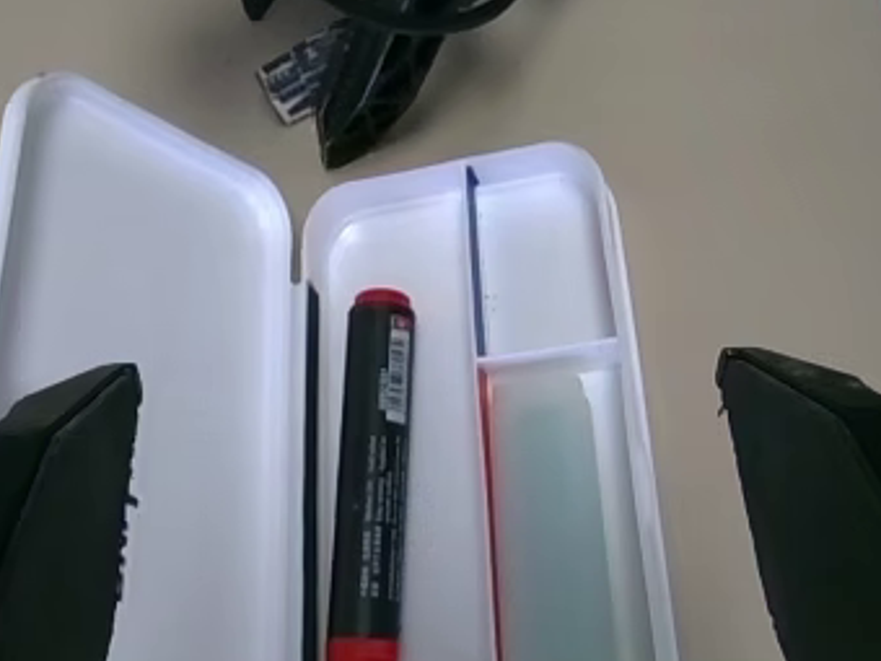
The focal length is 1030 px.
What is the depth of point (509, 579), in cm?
24.5
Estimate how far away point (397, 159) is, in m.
0.317
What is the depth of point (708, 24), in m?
0.303
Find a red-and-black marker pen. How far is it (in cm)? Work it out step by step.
Pixel: (369, 519)
Opposite edges: (336, 535), (403, 539)
Apparent span = √((403 - 336)² + (539 - 535)²) = 67 px
Real span ≈ 1.7 cm
Distance = focal length × real span / apparent span = 1030 × 1.7 / 67 = 26.1 cm
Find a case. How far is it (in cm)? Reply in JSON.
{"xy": [138, 247], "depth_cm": 25.9}
